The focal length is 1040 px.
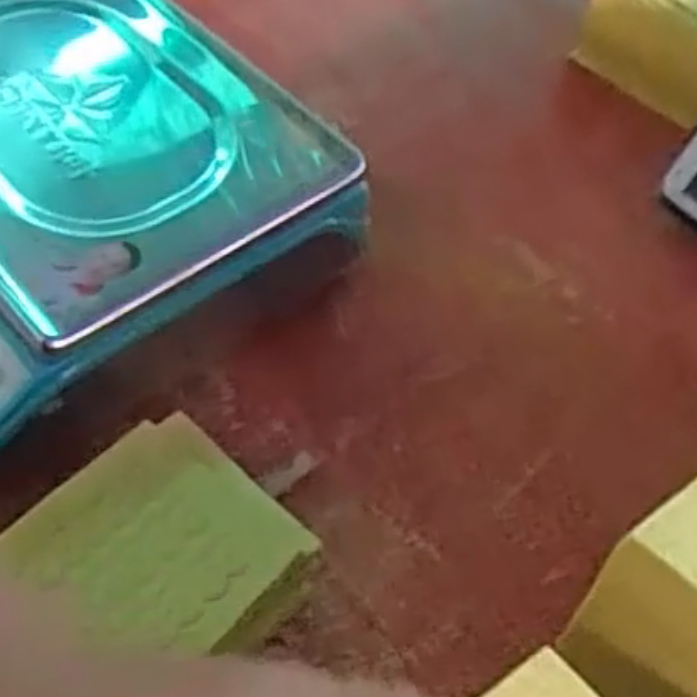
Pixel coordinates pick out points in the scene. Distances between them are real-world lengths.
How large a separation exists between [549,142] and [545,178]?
0.144ft

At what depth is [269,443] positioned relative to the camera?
61.5 cm

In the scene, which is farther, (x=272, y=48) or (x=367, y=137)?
(x=272, y=48)

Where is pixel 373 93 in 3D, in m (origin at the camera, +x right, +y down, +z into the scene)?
(0.017, -0.191, 0.798)

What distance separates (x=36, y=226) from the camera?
0.556 meters

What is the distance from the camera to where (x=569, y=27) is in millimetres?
889

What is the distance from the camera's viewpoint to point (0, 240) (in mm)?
542

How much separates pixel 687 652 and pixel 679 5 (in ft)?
1.867

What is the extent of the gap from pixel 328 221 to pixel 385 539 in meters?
0.187

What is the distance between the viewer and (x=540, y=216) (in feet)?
2.430

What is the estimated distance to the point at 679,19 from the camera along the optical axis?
31.51 inches

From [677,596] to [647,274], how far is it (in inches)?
15.68

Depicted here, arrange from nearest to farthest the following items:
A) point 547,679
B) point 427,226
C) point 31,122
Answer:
1. point 547,679
2. point 31,122
3. point 427,226

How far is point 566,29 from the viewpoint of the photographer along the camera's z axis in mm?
886

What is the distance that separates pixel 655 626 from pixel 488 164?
1.476ft

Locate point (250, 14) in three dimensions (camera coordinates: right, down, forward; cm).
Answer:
(-8.8, -29.4, 92.6)

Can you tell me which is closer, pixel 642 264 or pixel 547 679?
pixel 547 679

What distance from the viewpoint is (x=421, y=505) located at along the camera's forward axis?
0.608 m

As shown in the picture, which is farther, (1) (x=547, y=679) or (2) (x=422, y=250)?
(2) (x=422, y=250)

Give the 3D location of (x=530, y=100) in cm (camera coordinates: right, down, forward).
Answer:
(13.5, -18.7, 82.3)

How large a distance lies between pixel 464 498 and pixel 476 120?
0.312 m

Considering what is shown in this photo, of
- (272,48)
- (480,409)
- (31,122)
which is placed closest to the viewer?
(31,122)

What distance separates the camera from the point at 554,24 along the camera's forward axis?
0.890 m
